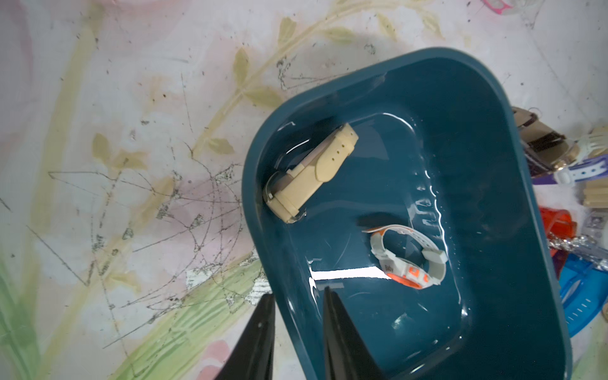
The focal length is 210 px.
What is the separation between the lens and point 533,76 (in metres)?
0.205

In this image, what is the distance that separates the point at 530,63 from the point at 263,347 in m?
0.313

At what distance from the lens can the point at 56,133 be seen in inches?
5.73

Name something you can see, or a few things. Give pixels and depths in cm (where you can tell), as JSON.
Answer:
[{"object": "grey-and-orange watch", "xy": [408, 259]}, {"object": "beige watch", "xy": [309, 171], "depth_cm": 13.5}, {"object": "worktop", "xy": [131, 99], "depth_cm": 15.2}, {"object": "storage box", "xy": [477, 147], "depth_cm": 14.6}]

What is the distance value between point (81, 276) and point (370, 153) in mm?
232

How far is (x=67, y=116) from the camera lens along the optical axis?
0.480 feet

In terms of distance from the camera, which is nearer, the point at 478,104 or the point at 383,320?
the point at 478,104

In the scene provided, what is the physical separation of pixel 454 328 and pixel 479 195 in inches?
4.77

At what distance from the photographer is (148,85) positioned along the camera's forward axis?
15.3 cm

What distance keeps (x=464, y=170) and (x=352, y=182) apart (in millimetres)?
83

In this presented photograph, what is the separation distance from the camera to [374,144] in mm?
175

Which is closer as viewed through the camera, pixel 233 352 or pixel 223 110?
pixel 233 352

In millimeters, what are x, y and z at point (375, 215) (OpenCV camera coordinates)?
(63, 23, 177)

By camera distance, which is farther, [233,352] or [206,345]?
[206,345]

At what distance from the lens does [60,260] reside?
0.149 metres

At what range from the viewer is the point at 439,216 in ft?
0.605

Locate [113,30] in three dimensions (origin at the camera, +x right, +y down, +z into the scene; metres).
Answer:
(-0.130, -0.101, 0.148)

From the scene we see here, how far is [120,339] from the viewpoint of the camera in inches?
6.19
